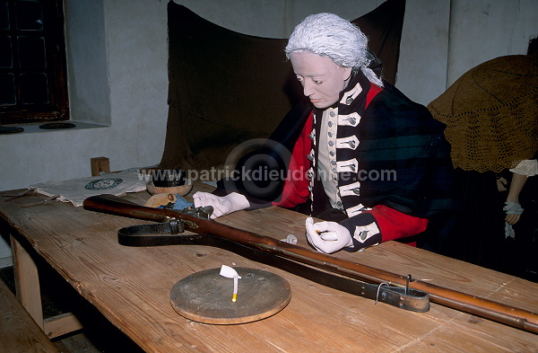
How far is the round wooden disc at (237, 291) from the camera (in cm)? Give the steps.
Edges: (169, 295), (292, 295)
Physical size ≈ 29.4 cm
Apparent size = 292 - 169 = 123 px
Focal length ≈ 460 px
Distance = focal length · physical size / apparent size = 460 · 29.4 / 123 = 110.0 cm
